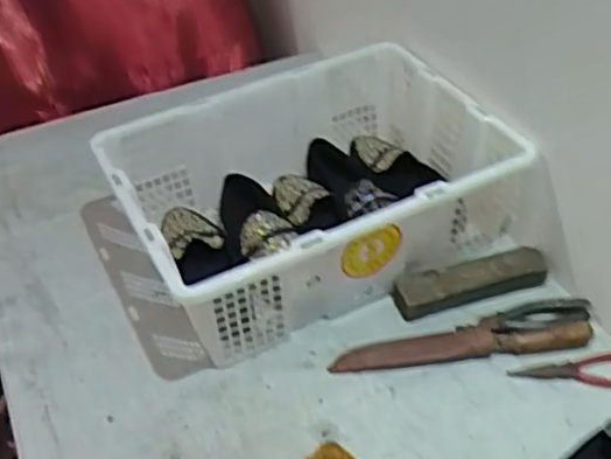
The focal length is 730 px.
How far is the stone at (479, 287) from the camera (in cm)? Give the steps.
Endpoints: (393, 301), (544, 260)
Real span ≈ 20.0 cm
Span in the image = √((544 - 393)² + (301 - 260)²) = 156 px
Depth = focal length · real span / span in the image = 730 · 20.0 / 156 = 93.6 cm
